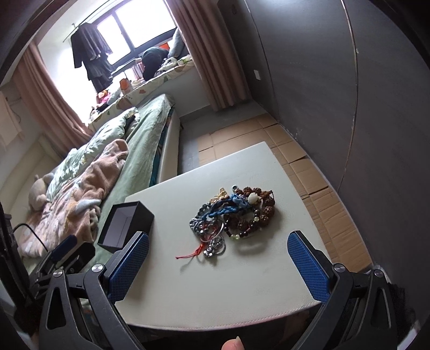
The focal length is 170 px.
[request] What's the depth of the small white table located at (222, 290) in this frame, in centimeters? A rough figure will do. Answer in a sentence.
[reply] Seen from the camera, the small white table located at (222, 290) lies at a depth of 21 centimeters.
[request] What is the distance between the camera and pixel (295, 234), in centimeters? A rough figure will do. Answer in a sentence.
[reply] From the viewpoint of this photo, pixel (295, 234) is 9 centimeters away.
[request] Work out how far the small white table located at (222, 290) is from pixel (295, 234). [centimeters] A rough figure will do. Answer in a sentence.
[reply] The 3D distance between the small white table located at (222, 290) and pixel (295, 234) comes to 18 centimeters.
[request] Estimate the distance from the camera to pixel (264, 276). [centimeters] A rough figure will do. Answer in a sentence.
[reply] The estimated depth of pixel (264, 276) from the camera is 21 centimeters.
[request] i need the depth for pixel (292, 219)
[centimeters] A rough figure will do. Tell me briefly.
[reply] Pixel (292, 219) is at a depth of 24 centimeters.
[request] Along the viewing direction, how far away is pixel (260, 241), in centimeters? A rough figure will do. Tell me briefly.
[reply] The distance from the camera to pixel (260, 241) is 25 centimeters.
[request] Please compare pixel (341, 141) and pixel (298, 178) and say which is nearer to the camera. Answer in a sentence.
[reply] The nearer to the camera, of pixel (341, 141) and pixel (298, 178), is pixel (341, 141).
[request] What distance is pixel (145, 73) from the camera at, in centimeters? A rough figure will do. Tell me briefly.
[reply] Pixel (145, 73) has a depth from the camera of 145 centimeters.
